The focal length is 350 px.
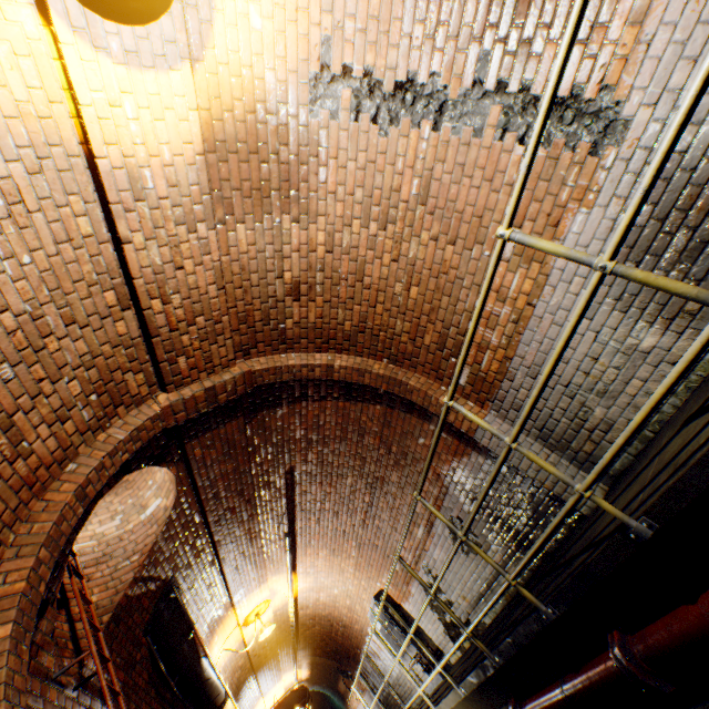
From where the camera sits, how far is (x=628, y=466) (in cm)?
316

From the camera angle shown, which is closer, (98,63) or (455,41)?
(98,63)

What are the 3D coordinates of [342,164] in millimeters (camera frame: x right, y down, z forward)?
(-113, -1851, 3453)

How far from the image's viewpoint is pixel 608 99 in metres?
2.43

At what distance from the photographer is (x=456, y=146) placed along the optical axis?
10.3 feet

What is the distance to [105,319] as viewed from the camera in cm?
315

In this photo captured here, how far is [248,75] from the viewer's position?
116 inches

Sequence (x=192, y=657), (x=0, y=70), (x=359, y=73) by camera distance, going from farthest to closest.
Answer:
1. (x=192, y=657)
2. (x=359, y=73)
3. (x=0, y=70)

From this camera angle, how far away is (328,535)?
7758 millimetres

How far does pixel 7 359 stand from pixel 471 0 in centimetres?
425

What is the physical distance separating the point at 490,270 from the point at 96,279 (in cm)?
308

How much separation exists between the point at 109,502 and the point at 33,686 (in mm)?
2712

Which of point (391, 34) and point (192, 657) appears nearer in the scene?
point (391, 34)

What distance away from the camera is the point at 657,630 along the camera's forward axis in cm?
215

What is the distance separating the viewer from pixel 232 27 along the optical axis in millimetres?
2732

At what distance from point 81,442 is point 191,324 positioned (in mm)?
1451

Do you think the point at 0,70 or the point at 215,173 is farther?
the point at 215,173

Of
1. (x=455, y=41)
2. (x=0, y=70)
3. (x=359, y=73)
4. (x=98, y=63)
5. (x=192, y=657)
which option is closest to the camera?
(x=0, y=70)

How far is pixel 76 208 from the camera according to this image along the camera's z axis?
266 centimetres

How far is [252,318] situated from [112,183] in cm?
189

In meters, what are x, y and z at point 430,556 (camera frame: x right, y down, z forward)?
(1.33, 3.54, 6.20)

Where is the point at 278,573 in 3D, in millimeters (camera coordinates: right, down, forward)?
(-1803, 5198, 8422)

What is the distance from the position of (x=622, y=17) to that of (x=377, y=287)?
275 centimetres
